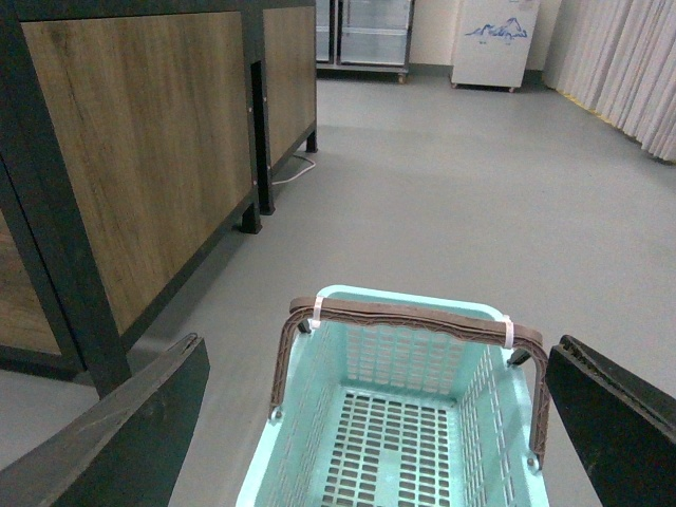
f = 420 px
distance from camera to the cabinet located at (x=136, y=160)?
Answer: The cabinet located at (x=136, y=160) sits 639 mm from the camera.
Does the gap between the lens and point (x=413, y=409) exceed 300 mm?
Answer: yes
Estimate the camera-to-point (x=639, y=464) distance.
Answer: From the viewpoint of this photo, point (x=639, y=464) is 75 mm away.
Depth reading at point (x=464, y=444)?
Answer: Measured from the camera, point (x=464, y=444) is 625 mm away.
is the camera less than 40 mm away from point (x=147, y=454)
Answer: no
